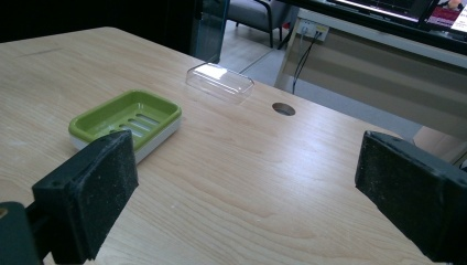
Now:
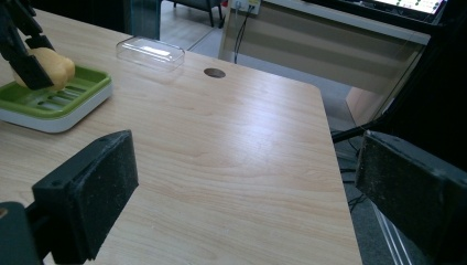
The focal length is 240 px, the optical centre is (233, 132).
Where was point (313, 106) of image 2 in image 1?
hidden
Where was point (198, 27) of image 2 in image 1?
[258, 47]
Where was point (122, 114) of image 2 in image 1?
[188, 151]
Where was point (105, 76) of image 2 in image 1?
[176, 108]
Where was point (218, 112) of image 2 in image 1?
[288, 159]
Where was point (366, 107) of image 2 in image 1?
[440, 152]
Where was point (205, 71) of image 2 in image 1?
[273, 106]
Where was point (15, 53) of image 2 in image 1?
moved
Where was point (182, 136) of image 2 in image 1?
[249, 187]
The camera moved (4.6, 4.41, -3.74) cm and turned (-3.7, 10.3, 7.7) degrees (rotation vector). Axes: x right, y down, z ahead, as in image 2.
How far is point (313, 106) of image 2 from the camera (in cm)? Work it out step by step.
In image 1: hidden, so can't triangulate
Depth ≈ 49.8 cm
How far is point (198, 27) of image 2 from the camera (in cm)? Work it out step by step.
In image 1: (258, 47)
Lens distortion: small
Without the rotation = (258, 47) rotated by (3.7, -10.3, -7.7) degrees = (202, 29)
Shift in x = 202 - 198 = 4 px, too small to triangulate
Depth ≈ 300.8 cm
